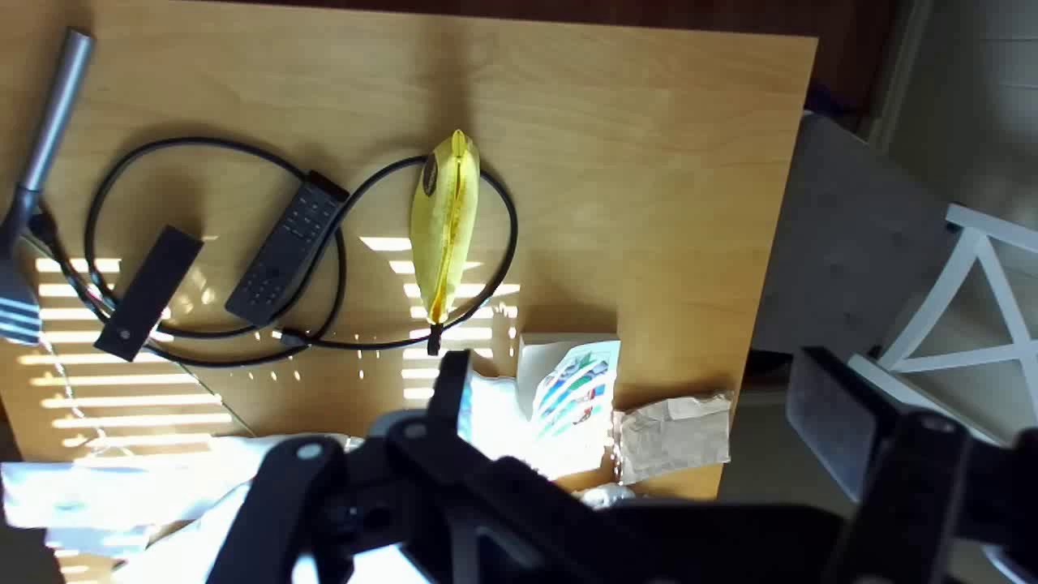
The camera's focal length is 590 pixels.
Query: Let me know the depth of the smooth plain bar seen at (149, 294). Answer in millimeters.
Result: 598 mm
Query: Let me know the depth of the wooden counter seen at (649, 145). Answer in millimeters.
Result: 674 mm
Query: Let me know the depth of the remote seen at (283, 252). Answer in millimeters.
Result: 625 mm
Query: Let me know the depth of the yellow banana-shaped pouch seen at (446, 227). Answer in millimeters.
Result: 603 mm
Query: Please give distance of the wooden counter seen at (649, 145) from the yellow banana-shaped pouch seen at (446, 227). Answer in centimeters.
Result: 25.4 cm
